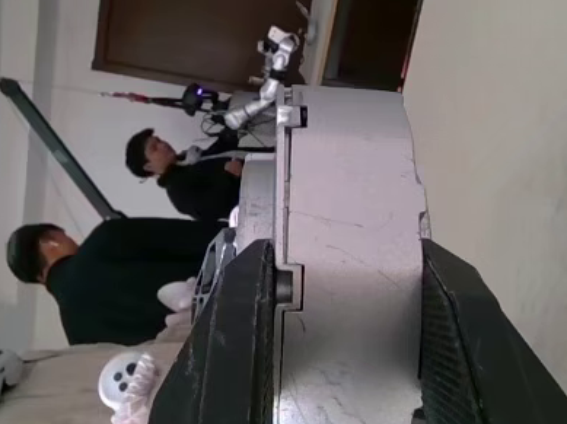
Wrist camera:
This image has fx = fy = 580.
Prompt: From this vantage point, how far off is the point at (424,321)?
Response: 90 millimeters

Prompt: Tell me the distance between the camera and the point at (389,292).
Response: 92 millimeters

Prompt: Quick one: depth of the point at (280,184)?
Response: 98 millimeters

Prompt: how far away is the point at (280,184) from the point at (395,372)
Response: 36 millimeters

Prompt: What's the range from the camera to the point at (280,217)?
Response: 95 millimeters

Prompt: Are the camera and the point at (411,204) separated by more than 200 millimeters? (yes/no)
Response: No

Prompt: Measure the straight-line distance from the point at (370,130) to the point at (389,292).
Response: 30 millimeters

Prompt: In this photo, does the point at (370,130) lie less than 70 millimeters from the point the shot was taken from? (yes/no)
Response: No

